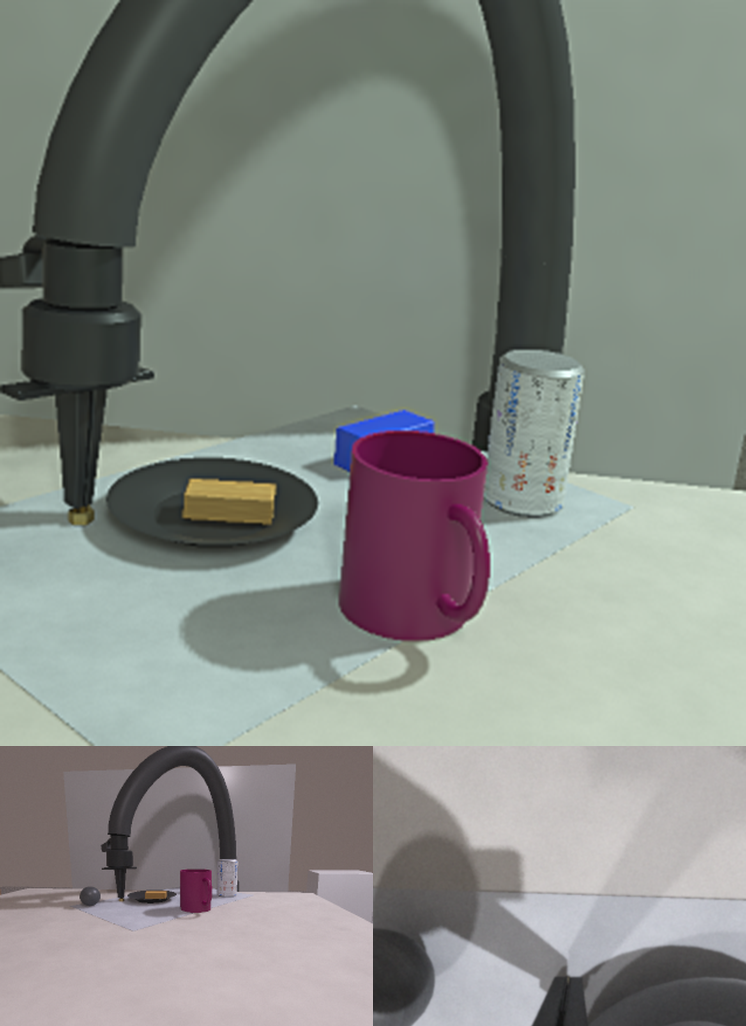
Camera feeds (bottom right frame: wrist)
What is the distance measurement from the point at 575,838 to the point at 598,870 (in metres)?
0.019

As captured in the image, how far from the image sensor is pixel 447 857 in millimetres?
160

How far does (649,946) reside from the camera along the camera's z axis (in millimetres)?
151

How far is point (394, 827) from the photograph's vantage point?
6.34 inches

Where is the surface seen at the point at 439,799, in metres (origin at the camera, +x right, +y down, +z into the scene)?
(-0.059, -0.042, 0.155)

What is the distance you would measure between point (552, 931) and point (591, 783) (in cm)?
7.6

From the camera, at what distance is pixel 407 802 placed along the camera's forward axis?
158mm

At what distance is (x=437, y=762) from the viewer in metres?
0.152

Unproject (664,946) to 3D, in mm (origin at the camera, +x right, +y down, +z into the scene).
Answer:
(56, 33, 150)

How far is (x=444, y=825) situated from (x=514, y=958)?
78mm

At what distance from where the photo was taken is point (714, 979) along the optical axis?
131 mm

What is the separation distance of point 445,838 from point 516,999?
97 mm

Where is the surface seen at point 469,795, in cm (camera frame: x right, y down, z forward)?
(-4.3, -4.3, 15.3)

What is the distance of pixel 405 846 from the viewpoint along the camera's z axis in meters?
0.162

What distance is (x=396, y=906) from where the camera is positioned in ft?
0.550

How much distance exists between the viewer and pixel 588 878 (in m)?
0.151
